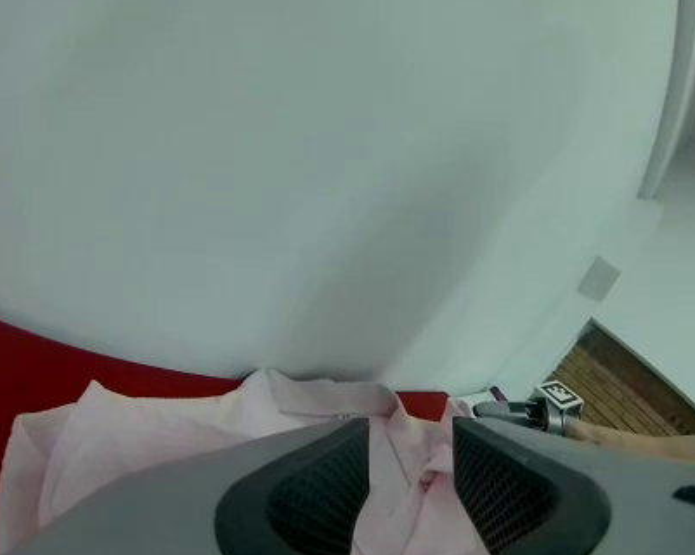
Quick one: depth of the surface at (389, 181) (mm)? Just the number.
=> 216
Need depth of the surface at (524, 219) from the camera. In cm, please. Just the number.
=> 36
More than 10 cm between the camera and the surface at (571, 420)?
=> Yes
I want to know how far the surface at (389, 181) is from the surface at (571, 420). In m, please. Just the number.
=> 0.41
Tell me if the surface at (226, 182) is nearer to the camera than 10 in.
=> Yes
